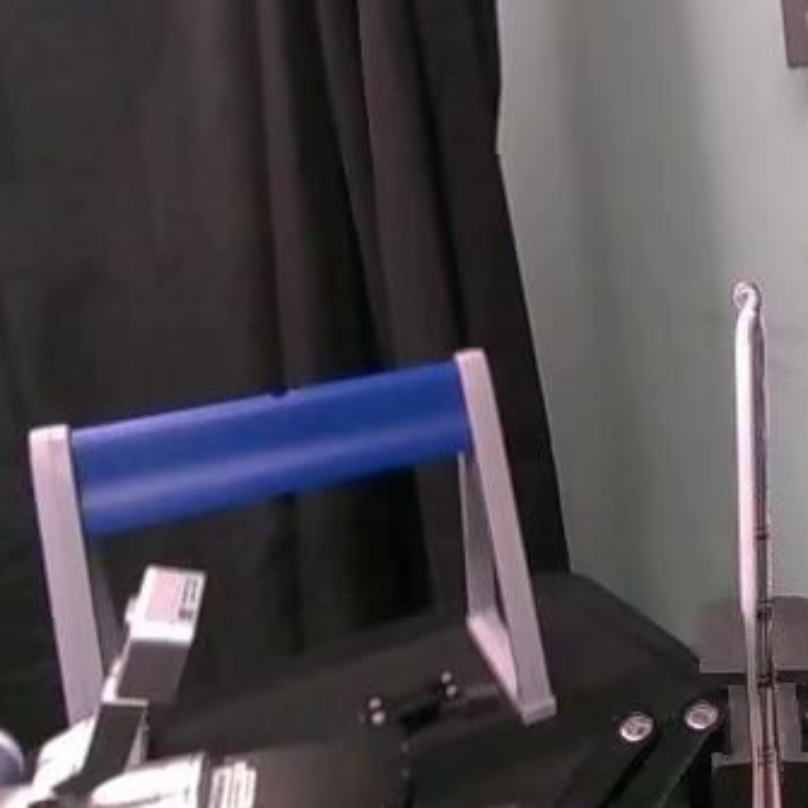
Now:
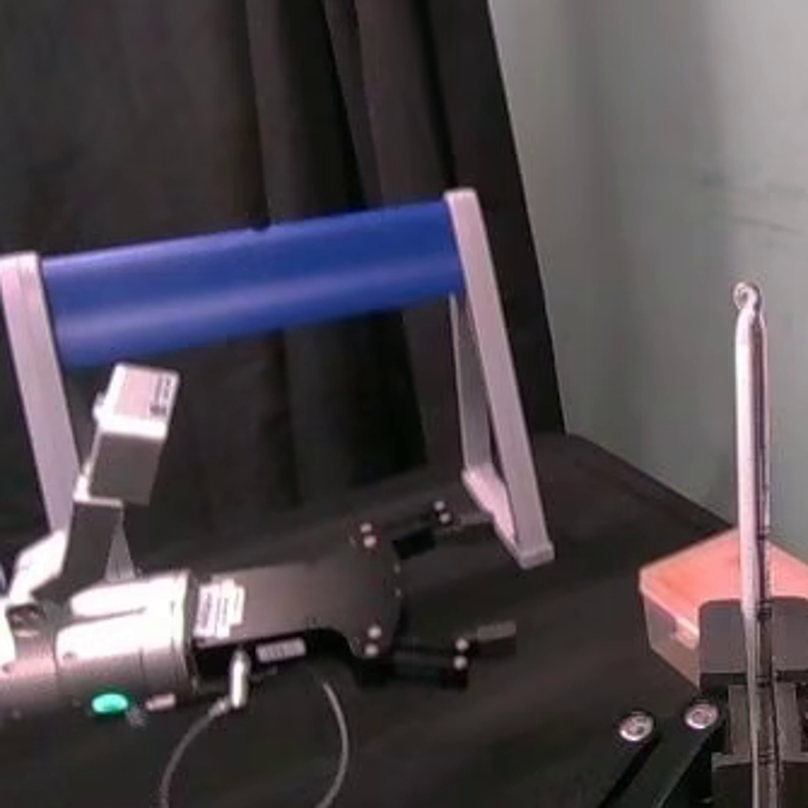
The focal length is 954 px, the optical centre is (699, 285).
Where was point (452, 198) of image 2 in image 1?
[461, 359]
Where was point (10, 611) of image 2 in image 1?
[31, 807]
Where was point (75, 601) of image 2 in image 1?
[94, 794]
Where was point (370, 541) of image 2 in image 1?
[378, 717]
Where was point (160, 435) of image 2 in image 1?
[187, 638]
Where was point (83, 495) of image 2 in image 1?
[110, 696]
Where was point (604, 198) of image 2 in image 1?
[607, 327]
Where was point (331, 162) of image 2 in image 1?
[344, 300]
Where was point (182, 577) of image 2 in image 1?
[196, 762]
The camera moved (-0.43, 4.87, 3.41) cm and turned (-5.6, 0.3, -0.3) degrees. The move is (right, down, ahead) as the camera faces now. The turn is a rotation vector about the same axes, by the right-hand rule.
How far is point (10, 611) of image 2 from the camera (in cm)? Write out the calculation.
In image 1: (31, 807)
Lens distortion: too large to triangulate
Depth ≈ 40.3 cm
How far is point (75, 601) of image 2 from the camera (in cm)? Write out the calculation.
In image 1: (94, 794)
Lens distortion: small
Corrected for the turn = (94, 794) rotated by (5.6, -0.3, 0.3) degrees = (112, 678)
Parallax in y = 678 - 601 = 77 px
Pixels from centre = 678 - 285 = 393 px
Depth = (focal length × move down - pixels from centre × move ahead) / parallax = (954 × 4.87 - 393 × 3.41) / 77 = (4645.98 - 1340.13) / 77 = 3305.85 / 77 = 42.9 cm
